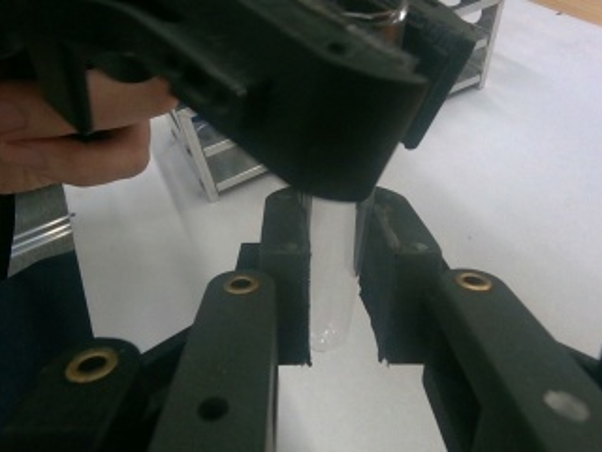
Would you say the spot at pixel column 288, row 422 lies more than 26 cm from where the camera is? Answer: no
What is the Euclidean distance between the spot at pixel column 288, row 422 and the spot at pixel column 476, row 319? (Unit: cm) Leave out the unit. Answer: 14.3
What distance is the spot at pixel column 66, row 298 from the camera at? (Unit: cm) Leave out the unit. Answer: 27.9
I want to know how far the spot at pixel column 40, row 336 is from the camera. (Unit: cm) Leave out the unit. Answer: 26.0
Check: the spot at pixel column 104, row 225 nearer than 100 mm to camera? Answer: no
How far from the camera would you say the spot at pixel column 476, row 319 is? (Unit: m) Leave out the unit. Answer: 0.063
